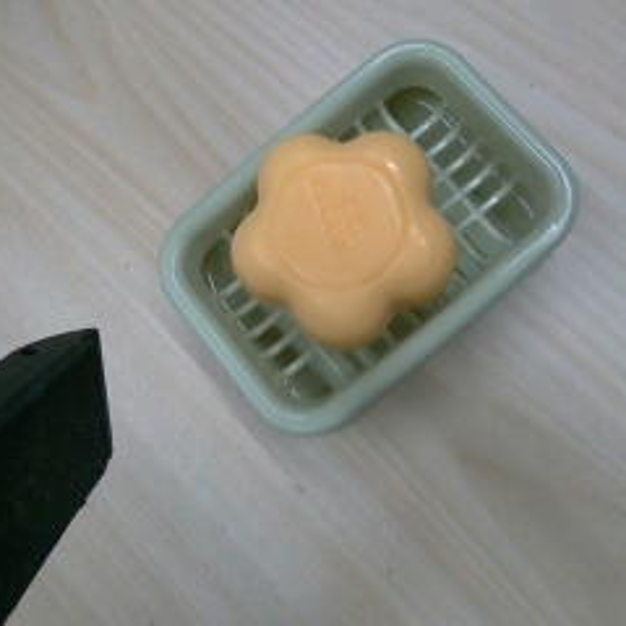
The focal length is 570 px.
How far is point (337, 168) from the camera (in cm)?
16.4
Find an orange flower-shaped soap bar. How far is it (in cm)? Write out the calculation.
Pixel: (345, 241)
Endpoints: (302, 137), (374, 338)
Span in the image = √((374 − 302)² + (338 − 137)²) = 214 px
Real span ≈ 6.4 cm
Depth = focal length × real span / span in the image = 570 × 6.4 / 214 = 17.0 cm
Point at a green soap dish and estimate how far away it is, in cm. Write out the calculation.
Pixel: (418, 95)
Endpoints: (220, 355), (513, 111)
Span in the image = √((513 − 220)² + (355 − 111)²) = 381 px
Real span ≈ 12.1 cm
Depth = focal length × real span / span in the image = 570 × 12.1 / 381 = 18.1 cm
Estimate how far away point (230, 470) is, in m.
0.203
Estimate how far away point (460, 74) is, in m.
0.182
